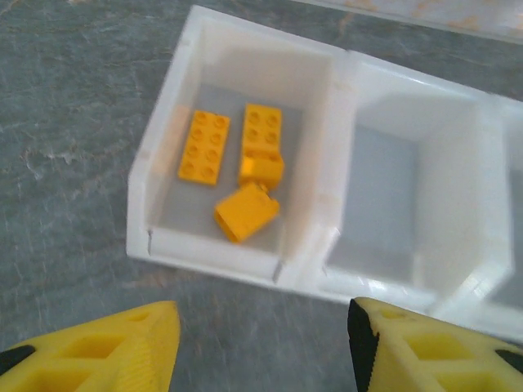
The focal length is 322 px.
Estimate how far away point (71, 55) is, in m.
0.291
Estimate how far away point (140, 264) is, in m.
0.248
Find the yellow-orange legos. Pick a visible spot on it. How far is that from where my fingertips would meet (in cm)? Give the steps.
Where the fingertips would meet: at (262, 315), depth ≈ 9.4 cm
Yellow-orange legos: at (204, 147), depth ≈ 27.1 cm
Ahead = object depth - fingertip depth = 27.1 - 9.4 = 17.7 cm
Right of the fingertips ≈ -4.6 cm
Down from the fingertips ≈ -7.6 cm
Distance = √(ahead² + right² + down²) = √(17.7² + (-4.6)² + (-7.6)²) = 19.8 cm
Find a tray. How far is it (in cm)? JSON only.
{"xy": [245, 259], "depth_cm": 22.2}
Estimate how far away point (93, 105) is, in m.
0.280
